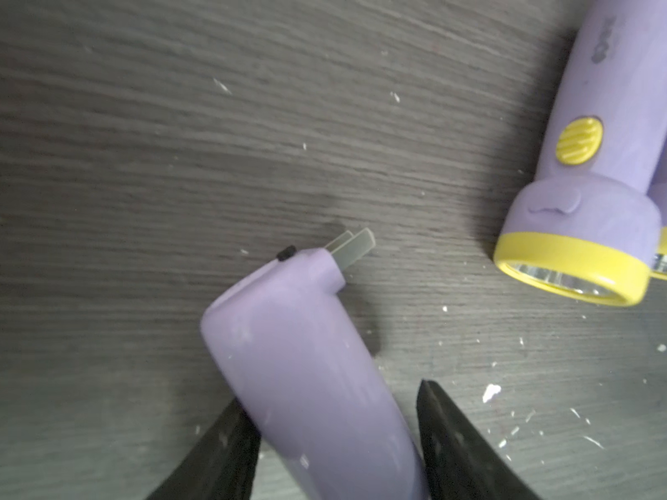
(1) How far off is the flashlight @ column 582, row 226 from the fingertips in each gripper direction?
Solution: 7.8 centimeters right, 5.2 centimeters up, 1.8 centimeters forward
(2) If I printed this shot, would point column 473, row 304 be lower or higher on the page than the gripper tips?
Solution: higher
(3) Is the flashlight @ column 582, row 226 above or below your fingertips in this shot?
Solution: above
